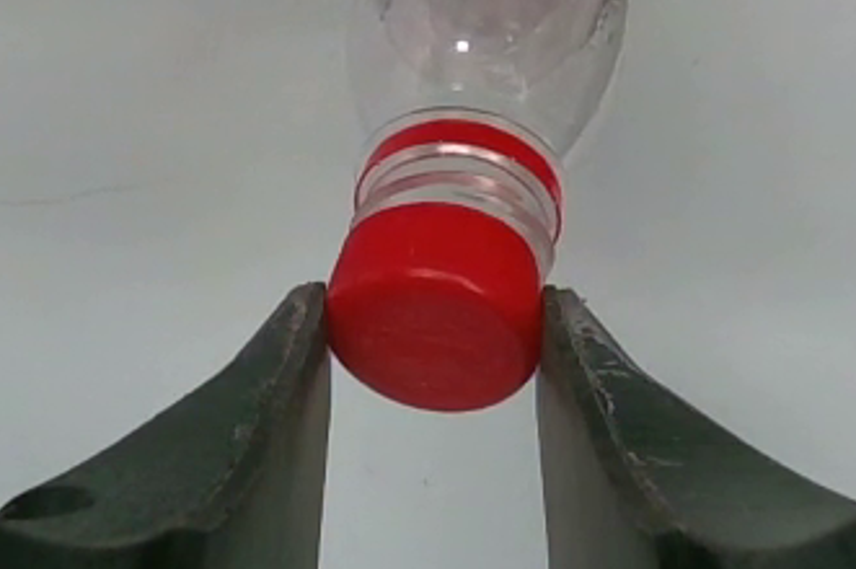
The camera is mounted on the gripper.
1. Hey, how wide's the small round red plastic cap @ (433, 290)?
It measures about 1.1 inches.
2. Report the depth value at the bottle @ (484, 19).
Close to 6.6 inches.
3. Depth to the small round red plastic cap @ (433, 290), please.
Roughly 5.2 inches from the viewpoint.
